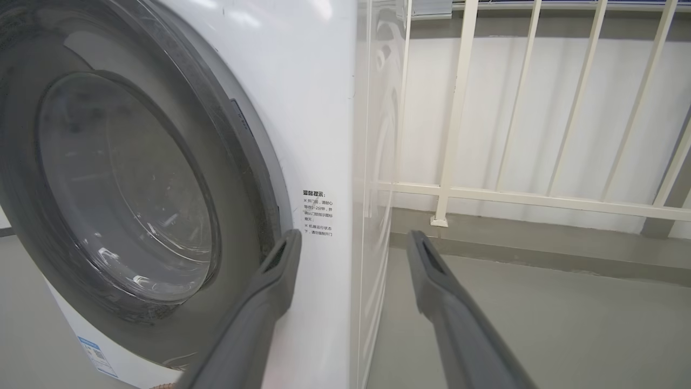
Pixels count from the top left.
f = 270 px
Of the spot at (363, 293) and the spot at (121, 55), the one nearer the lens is the spot at (121, 55).
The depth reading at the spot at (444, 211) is 113.6 cm.
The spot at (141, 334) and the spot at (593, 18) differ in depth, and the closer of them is the spot at (141, 334).
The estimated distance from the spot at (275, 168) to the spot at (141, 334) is 37.1 cm.
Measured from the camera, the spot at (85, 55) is 25.6 cm away.
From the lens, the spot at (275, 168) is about 24.6 cm away.
